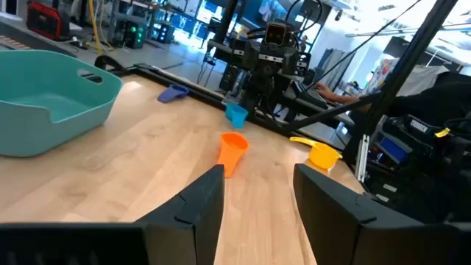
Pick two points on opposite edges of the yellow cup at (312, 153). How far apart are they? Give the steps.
Real span ~ 5.5 cm
Opposite edges: (309, 159), (319, 142)
Span in the image = sqrt((319 - 309)**2 + (159 - 142)**2) = 20 px
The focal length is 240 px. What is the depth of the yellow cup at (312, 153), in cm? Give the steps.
Distance from the camera = focal length * real span / span in the image = 240 * 5.5 / 20 = 66.0 cm
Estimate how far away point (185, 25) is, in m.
4.29
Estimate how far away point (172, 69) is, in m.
3.98
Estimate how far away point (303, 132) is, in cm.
80.9
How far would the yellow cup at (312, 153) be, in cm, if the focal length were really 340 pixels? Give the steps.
Distance from the camera = focal length * real span / span in the image = 340 * 5.5 / 20 = 93.5 cm
